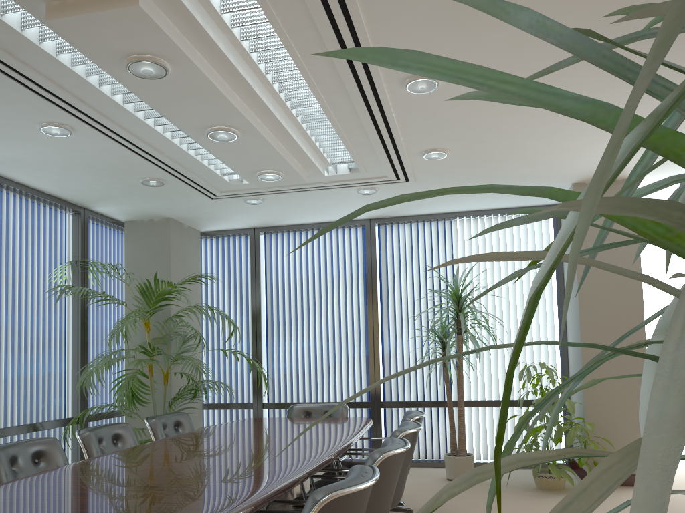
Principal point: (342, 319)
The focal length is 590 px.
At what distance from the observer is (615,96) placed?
4.00 metres

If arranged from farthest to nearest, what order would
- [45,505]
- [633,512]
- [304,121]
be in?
[304,121], [45,505], [633,512]

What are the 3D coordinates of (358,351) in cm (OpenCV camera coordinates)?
(20, 40, 734)

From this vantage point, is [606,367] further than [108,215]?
No

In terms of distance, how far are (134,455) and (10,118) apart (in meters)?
2.49

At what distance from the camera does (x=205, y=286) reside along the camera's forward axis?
311 inches

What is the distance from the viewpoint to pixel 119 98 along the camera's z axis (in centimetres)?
388

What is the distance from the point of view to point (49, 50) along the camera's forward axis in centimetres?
324

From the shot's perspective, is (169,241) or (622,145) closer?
(622,145)

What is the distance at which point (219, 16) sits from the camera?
116 inches

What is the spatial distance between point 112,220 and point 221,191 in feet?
5.85

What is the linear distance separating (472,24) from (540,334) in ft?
14.9

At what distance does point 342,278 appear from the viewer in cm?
747

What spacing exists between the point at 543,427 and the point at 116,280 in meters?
5.14

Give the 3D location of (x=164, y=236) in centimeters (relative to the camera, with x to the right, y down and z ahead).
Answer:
(-211, -98, 698)

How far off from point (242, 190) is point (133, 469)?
3.49 meters

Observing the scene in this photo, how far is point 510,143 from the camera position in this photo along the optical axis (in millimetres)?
4831

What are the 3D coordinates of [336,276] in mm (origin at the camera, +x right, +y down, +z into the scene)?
(-81, -537, 7480)

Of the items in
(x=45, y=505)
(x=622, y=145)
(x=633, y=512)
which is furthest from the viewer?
(x=45, y=505)

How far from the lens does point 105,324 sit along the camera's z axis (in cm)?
698

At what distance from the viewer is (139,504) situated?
2373 mm

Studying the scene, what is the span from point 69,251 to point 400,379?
4.04 metres

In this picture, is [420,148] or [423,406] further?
[423,406]
